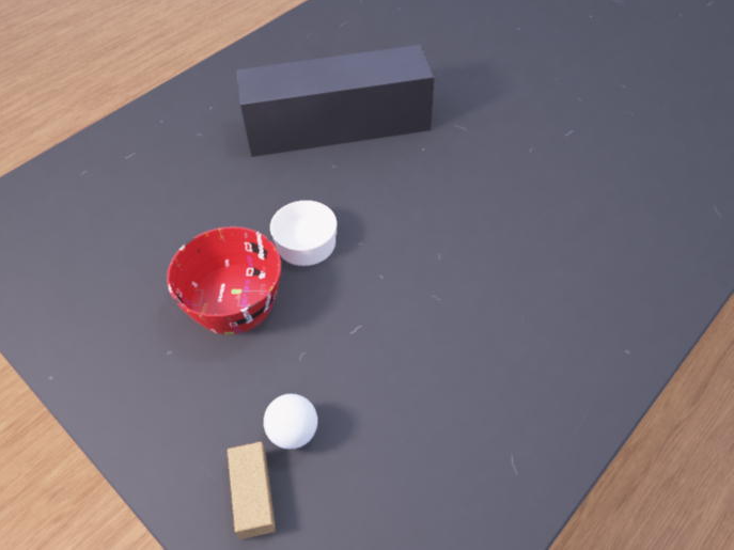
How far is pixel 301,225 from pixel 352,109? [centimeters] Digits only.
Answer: 15.1
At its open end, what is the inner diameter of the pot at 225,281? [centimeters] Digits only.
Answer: 10.0
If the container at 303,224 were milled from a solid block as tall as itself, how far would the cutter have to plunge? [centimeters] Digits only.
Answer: 2.3
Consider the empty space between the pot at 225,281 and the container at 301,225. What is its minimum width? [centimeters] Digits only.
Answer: 1.8
